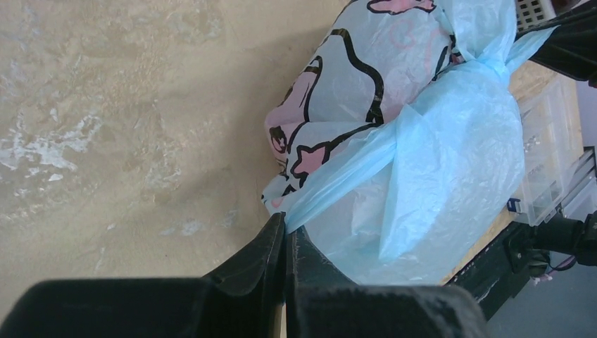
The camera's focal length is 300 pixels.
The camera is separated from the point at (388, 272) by 163 mm.
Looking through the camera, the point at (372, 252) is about 159 mm away.
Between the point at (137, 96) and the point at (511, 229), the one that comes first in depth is the point at (137, 96).
